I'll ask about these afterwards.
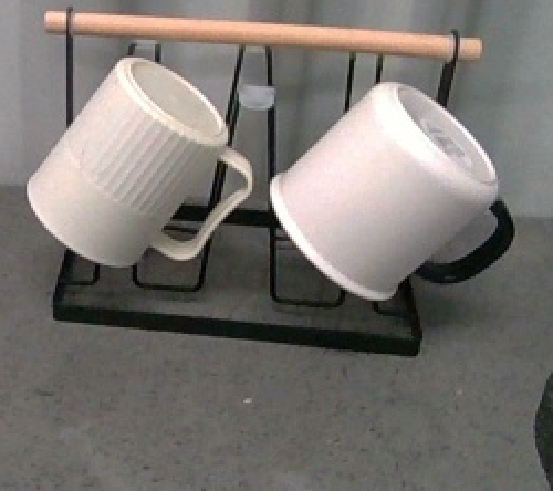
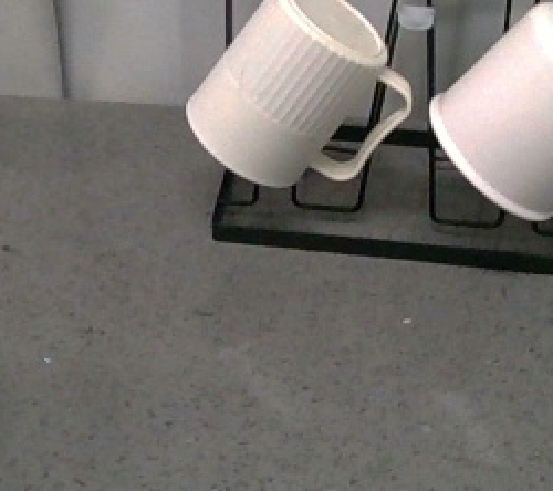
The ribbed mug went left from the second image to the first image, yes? yes
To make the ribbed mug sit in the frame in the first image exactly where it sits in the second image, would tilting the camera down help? yes
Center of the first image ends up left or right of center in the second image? right
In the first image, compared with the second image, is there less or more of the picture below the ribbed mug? less
